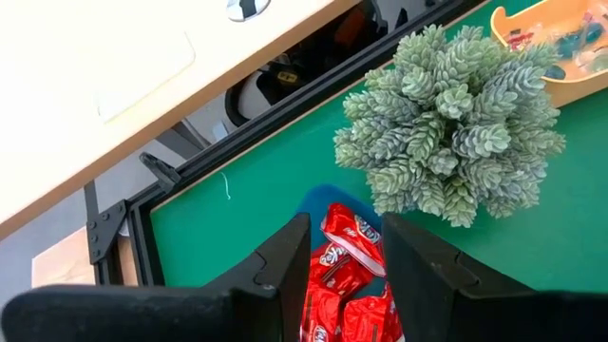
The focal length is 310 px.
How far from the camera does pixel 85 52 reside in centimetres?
55.8

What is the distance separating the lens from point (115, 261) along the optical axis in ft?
1.216

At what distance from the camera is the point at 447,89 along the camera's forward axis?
0.182m

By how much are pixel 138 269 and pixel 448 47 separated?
0.378 meters

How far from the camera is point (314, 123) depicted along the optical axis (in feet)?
1.217

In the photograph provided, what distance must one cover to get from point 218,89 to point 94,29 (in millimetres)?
346

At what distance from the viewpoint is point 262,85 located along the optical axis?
0.866 metres

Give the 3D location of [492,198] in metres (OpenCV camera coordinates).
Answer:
(0.125, 0.016, 0.206)

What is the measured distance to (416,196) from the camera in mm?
205

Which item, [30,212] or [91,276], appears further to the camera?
[30,212]

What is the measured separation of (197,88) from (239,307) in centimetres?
43.7

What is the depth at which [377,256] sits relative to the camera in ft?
0.853

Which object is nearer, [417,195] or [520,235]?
[417,195]

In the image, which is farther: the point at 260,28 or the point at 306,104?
the point at 260,28

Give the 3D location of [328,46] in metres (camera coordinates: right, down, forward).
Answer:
(0.061, -0.361, 0.867)

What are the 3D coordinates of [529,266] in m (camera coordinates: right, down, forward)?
(0.184, 0.076, 0.251)

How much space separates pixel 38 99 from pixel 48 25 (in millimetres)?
215

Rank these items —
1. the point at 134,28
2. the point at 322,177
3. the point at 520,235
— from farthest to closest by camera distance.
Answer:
the point at 134,28
the point at 322,177
the point at 520,235

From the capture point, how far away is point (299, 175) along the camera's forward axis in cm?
35.0

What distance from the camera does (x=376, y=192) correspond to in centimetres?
24.6

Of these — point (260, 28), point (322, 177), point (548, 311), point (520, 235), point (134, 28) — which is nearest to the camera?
point (548, 311)

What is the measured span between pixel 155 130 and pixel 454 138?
400 mm

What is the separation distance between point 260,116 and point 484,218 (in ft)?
0.868
